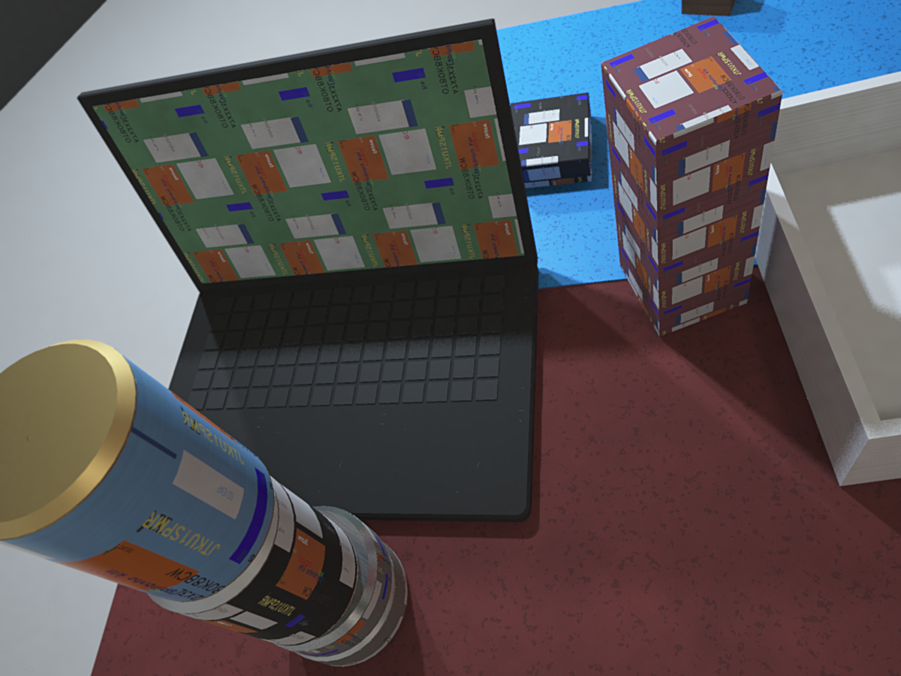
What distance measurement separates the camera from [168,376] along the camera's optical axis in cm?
161.5

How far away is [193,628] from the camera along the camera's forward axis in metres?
0.495

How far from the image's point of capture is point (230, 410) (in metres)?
0.568

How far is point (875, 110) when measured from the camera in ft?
1.657

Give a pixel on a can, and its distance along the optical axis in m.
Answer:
[125,476], 0.232 m

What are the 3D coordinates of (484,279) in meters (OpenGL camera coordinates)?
(0.028, 0.047, -0.569)

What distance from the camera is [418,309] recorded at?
0.569 metres

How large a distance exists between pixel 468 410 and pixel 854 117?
1.157ft

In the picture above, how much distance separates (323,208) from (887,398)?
16.59 inches

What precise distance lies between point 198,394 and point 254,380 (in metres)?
0.051

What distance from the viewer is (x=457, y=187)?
0.523 m

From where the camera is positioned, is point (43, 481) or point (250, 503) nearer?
point (43, 481)

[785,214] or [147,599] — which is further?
[147,599]

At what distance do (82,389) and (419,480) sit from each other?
286 mm

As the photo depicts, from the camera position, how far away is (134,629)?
0.507 m

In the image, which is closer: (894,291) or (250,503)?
(250,503)

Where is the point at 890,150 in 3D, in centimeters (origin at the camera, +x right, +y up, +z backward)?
(33.9, 14.5, -53.9)

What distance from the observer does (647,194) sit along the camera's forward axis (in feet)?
1.325
